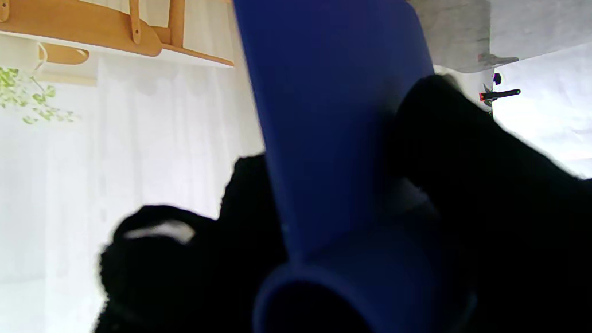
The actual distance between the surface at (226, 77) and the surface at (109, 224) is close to 224 millimetres.
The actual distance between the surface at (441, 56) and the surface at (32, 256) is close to 795 millimetres.
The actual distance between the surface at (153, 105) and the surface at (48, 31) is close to 119 millimetres.
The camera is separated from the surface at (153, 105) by 336 millimetres.
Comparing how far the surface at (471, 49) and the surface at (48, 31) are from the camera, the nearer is the surface at (48, 31).
